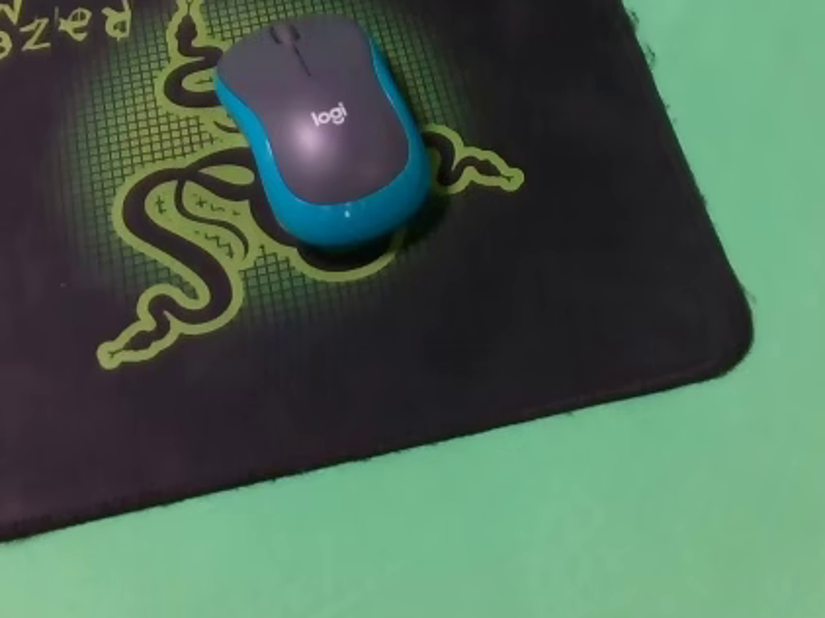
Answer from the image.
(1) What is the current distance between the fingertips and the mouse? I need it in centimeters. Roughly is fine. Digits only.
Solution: 26
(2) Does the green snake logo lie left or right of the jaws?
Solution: left
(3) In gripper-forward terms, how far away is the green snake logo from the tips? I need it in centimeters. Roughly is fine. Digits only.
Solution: 25
